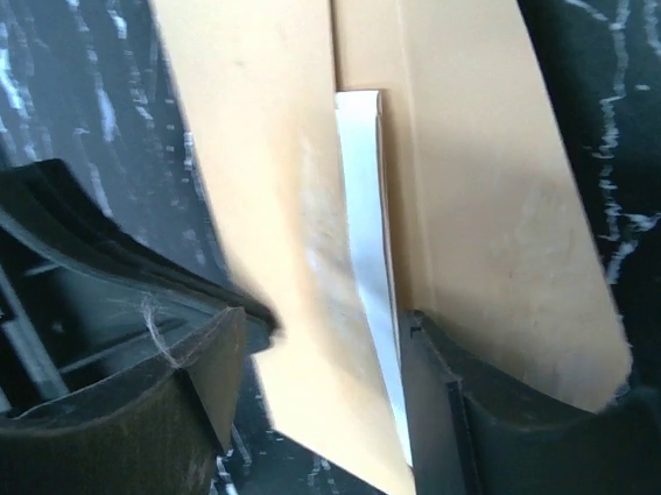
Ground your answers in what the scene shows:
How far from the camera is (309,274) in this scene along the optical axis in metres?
0.18

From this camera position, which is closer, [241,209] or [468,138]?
[468,138]

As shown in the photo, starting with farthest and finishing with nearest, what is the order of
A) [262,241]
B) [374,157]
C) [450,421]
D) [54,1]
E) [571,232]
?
[54,1] > [262,241] > [374,157] > [571,232] > [450,421]

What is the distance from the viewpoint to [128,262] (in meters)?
0.20

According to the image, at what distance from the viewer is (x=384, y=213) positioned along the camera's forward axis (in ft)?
0.49

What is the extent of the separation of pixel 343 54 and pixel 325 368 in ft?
0.40

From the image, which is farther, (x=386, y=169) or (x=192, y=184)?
(x=192, y=184)

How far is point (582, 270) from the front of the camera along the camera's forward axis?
11.5 cm

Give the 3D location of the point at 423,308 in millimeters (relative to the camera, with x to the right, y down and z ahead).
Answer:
(29, 19, 153)

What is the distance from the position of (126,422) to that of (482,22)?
103 mm

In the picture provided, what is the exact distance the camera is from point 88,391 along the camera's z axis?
0.266ft

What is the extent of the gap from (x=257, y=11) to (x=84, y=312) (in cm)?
12.9

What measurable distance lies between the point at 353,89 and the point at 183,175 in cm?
11.2

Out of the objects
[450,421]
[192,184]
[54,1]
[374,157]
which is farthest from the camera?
[54,1]

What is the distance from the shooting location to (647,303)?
0.359 ft

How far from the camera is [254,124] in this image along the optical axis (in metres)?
0.17

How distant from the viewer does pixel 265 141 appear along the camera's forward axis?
6.78 inches

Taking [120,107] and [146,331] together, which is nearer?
[146,331]

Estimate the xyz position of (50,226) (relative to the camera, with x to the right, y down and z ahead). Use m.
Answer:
(-0.104, -0.008, 0.191)

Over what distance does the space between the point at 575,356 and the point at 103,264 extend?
163 millimetres

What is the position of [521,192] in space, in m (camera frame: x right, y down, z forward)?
(0.045, -0.013, 0.118)

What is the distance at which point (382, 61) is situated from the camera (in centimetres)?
13.0

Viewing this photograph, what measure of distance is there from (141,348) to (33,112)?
0.20 meters
